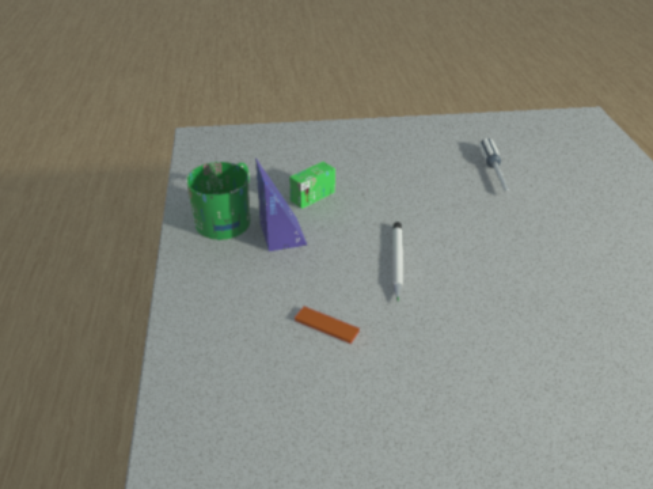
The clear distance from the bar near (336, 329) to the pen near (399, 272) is 56 millimeters.
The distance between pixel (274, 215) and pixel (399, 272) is 152 millimeters.
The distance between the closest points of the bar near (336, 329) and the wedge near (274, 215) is 101 millimeters.
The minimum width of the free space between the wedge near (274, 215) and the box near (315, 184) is 19 millimeters.
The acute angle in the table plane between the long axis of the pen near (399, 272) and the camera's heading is 4 deg.
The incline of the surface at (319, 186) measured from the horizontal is 90 deg.
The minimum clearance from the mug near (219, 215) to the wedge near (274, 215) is 10 millimeters.
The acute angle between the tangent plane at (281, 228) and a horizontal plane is 90 deg.
